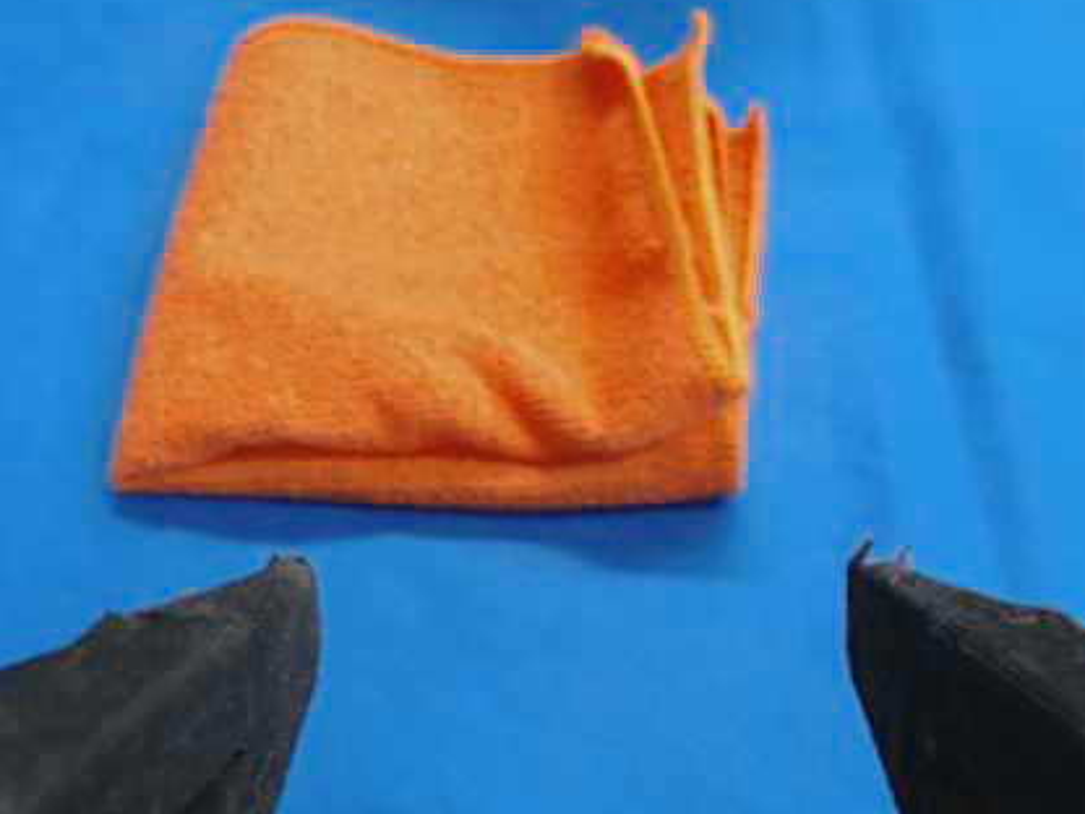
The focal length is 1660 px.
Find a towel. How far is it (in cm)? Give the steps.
Pixel: (462, 283)
Edge pixels: (167, 240), (756, 269)
Span in the image = sqrt((756 - 167)^2 + (269 - 240)^2) = 590 px
Real span: about 14.8 cm
Depth = focal length * real span / span in the image = 1660 * 14.8 / 590 = 41.6 cm
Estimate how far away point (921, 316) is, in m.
0.423
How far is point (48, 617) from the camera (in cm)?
36.2
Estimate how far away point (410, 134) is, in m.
0.447
